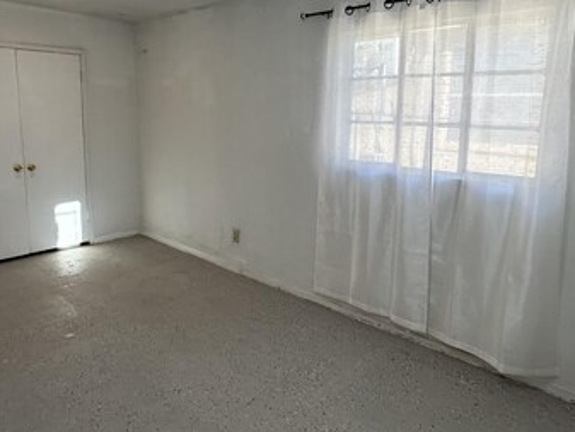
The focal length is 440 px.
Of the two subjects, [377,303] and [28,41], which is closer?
[377,303]

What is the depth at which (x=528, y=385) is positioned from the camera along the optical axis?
2.42 meters

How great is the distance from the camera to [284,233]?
3.39m

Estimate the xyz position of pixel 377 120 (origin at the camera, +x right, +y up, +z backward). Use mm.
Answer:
(538, 591, -2651)

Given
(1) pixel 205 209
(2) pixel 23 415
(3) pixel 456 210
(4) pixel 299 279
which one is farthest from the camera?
(1) pixel 205 209

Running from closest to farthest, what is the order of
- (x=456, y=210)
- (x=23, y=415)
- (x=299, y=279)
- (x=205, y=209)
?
1. (x=23, y=415)
2. (x=456, y=210)
3. (x=299, y=279)
4. (x=205, y=209)

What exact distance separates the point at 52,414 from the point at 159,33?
3321 mm

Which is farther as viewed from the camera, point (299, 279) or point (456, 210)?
point (299, 279)

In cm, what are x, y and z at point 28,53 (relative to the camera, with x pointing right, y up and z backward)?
(-226, 142, -361)

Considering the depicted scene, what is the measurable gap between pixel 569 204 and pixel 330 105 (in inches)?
55.8

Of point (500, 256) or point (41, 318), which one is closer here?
point (500, 256)

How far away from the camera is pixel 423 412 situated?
2.20 metres

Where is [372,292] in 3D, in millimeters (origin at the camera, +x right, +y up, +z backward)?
(536, -472, -2915)

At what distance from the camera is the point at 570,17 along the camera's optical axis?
6.40 feet

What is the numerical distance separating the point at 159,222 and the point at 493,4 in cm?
357

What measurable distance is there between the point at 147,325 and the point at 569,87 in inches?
105

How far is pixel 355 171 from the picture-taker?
9.25 ft

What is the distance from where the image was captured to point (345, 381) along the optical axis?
2406 millimetres

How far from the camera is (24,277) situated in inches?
140

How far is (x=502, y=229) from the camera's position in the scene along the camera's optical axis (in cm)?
232

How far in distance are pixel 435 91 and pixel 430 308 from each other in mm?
1249

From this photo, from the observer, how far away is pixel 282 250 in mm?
3431

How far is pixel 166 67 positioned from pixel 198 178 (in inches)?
44.2
